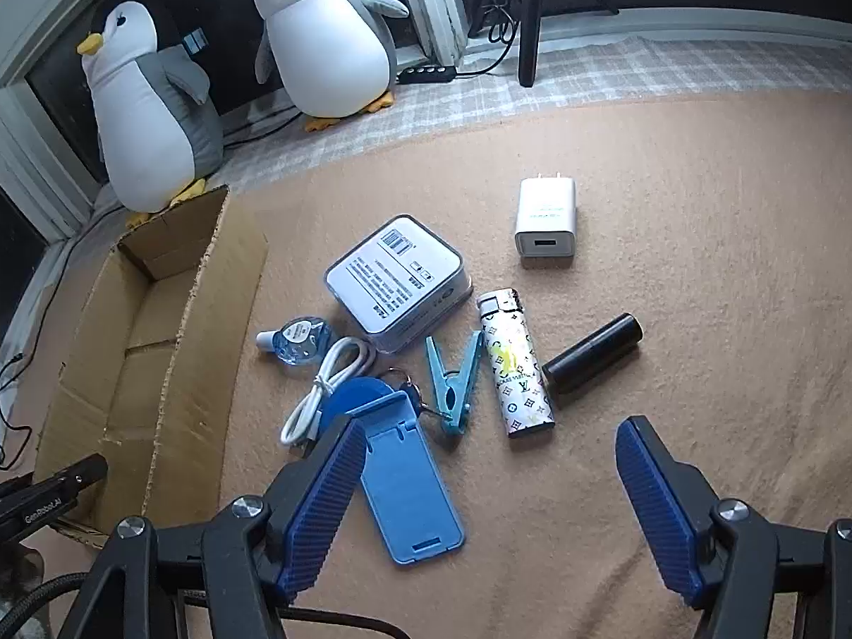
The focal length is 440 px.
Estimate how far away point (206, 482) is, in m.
0.198
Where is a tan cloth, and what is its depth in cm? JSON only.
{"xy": [841, 350], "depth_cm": 18.4}
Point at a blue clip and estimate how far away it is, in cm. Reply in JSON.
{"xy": [453, 388], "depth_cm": 21.0}
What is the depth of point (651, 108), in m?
0.333
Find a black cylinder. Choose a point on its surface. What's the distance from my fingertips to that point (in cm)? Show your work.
Where the fingertips would meet: at (492, 427), depth ≈ 12.9 cm
Black cylinder: at (618, 338), depth ≈ 20.6 cm
Forward = object depth - fingertip depth = 20.6 - 12.9 = 7.7 cm
Right of the fingertips ≈ 6.2 cm
Down from the fingertips ≈ -2.1 cm
Straight-line distance = √(forward² + right² + down²) = √(7.7² + 6.2² + (-2.1)²) = 10.1 cm
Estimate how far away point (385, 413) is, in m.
0.199
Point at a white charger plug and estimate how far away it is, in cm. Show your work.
Pixel: (547, 200)
Edge pixels: (517, 216), (575, 216)
Size in the image = 575 - 517 = 58 px
Actual size ≈ 3.4 cm
Distance = focal length × actual size / size in the image = 440 × 3.4 / 58 = 25.8 cm
